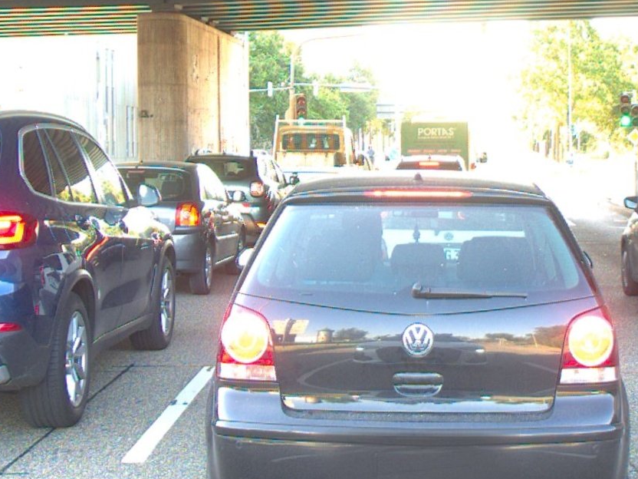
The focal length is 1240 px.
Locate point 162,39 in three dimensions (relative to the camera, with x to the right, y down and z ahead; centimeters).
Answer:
(-378, -464, 3013)

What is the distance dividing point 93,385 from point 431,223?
3830 mm

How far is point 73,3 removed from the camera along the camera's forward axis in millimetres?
31544

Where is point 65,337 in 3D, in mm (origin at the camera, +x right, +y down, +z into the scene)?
(-1391, 508, 6973)

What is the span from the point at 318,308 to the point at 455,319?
0.49 metres

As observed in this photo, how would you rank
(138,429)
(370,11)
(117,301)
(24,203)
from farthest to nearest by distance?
1. (370,11)
2. (117,301)
3. (138,429)
4. (24,203)

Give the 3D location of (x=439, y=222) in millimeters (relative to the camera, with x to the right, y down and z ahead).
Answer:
(446, -57, 4595)

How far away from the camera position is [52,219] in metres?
6.81

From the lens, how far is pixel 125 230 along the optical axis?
8.62 meters

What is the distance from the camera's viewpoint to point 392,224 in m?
4.53

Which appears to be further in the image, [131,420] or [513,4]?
[513,4]

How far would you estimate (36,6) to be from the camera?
31870 mm

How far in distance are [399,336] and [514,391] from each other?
0.48 metres

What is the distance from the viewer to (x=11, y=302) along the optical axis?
6473mm

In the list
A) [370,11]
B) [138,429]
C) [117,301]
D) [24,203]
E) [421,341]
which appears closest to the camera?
[421,341]

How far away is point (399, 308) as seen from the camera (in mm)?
4357

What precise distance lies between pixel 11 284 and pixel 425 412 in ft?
9.45

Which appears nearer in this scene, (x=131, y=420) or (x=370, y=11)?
(x=131, y=420)

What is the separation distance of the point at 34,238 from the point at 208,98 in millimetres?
26545

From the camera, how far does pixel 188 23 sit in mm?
30777

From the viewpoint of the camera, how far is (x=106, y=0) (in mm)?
31338

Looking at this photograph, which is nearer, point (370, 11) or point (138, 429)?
point (138, 429)

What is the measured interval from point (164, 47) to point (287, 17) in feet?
16.9
